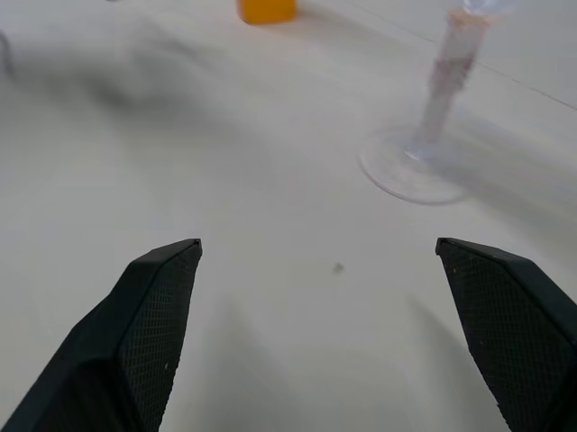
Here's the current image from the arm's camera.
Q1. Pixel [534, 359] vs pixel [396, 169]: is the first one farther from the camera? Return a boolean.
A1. False

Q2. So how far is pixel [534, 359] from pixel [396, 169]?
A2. About 16.1 centimeters

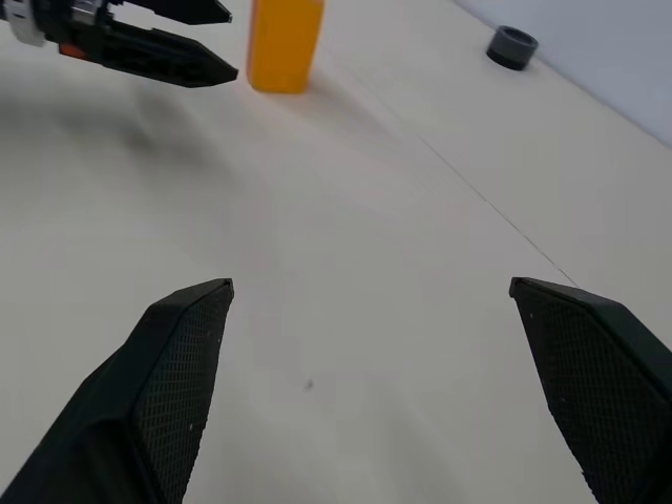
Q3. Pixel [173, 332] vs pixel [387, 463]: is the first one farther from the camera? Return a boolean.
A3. False

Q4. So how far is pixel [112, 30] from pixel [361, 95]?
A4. About 25.1 centimeters

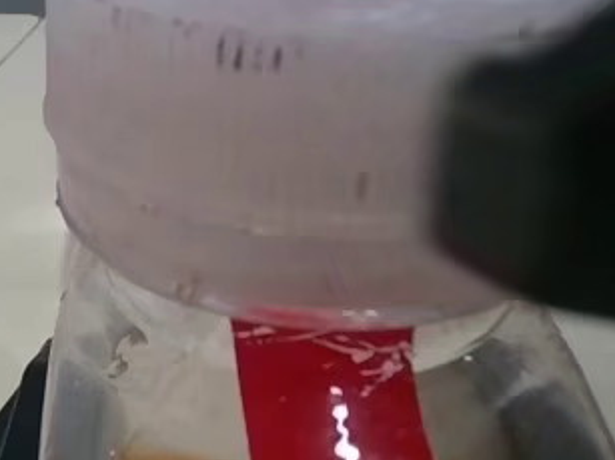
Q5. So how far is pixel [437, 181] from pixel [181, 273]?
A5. About 2.0 centimeters

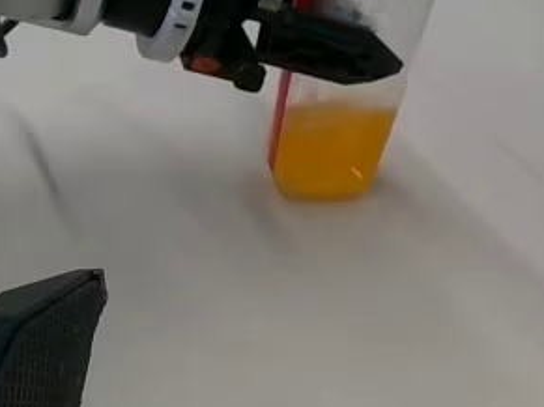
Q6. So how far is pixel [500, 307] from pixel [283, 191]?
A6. About 12.5 centimeters

